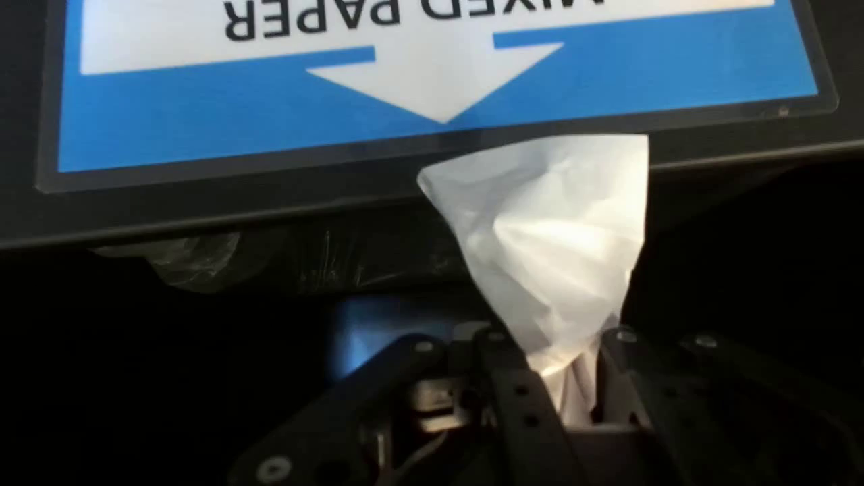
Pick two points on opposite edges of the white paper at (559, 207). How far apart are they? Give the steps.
Physical span ≈ 5.3 cm
Edges: (523, 143), (619, 312)
Span in pixels = √((619 - 523)² + (312 - 143)²) = 194 px
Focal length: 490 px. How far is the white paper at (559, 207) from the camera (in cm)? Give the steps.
Depth = focal length × physical span / span in pixels = 490 × 5.3 / 194 = 13.4 cm
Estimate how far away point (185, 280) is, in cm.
33.7
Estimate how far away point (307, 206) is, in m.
0.176
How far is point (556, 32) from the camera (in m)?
0.187
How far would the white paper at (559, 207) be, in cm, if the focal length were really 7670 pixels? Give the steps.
Depth = focal length × physical span / span in pixels = 7670 × 5.3 / 194 = 209.5 cm
